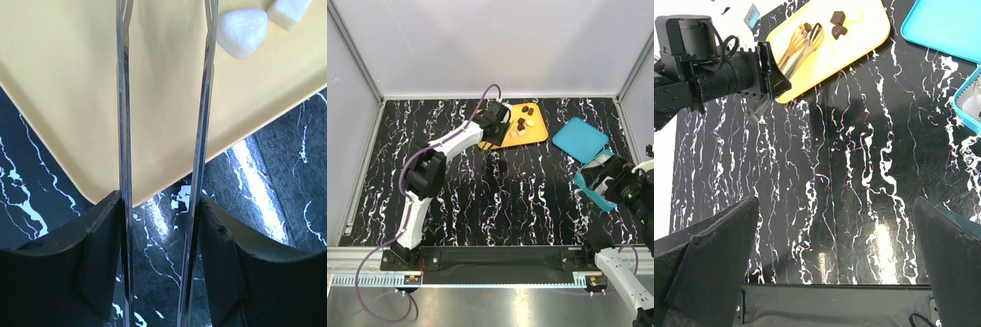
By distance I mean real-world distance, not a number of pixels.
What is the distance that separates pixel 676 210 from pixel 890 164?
67.6 cm

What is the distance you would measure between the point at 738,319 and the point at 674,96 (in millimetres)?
491

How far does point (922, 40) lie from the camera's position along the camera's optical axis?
48.2cm

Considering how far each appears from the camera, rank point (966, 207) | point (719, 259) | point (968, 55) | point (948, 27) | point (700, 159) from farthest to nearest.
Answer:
point (700, 159), point (948, 27), point (968, 55), point (966, 207), point (719, 259)

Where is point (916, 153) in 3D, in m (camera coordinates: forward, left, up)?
(0.452, -0.168, 0.017)

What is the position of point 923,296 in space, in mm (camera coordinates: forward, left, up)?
(401, -163, -205)

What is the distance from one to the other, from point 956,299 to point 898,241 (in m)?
0.372

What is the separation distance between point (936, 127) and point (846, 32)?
0.981 feet

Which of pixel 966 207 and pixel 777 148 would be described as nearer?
pixel 966 207

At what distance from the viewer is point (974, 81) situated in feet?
1.280

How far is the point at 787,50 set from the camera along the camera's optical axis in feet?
2.148

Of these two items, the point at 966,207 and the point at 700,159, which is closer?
the point at 966,207

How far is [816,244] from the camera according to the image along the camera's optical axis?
0.535 metres

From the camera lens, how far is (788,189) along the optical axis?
1.975 feet

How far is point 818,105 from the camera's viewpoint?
0.598 meters

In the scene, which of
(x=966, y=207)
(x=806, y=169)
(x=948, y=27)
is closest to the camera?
(x=966, y=207)

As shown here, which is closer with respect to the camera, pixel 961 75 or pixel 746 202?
pixel 746 202

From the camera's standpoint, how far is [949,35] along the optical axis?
0.455 metres

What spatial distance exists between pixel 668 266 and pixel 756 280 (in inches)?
23.30

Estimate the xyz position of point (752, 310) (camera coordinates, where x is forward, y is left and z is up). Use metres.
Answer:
(0.593, 0.141, -0.319)

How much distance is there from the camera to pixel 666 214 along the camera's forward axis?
2.855 feet

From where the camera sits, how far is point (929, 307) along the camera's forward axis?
39.3cm

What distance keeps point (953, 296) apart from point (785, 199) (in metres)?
0.523
